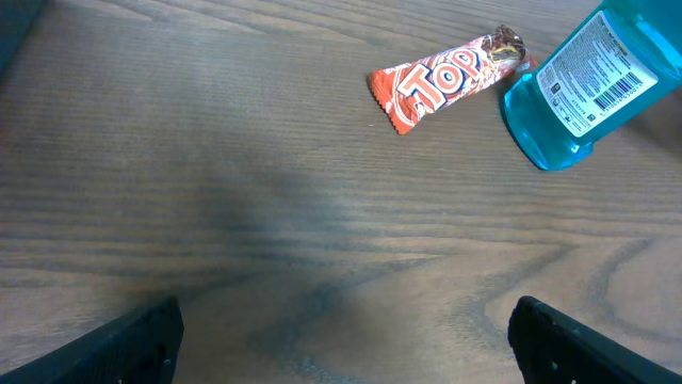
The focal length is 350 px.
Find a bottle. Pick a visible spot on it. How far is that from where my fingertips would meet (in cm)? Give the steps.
Where the fingertips would meet: at (339, 315), depth ≈ 9.5 cm
Bottle: at (612, 69), depth ≈ 20.7 cm
Ahead = object depth - fingertip depth = 20.7 - 9.5 = 11.2 cm
Right of the fingertips ≈ 16.3 cm
Down from the fingertips ≈ -10.8 cm
Distance = √(ahead² + right² + down²) = √(11.2² + 16.3² + (-10.8)²) = 22.5 cm
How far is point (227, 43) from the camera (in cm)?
24.7
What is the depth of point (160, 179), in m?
0.190
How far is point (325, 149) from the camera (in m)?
0.227
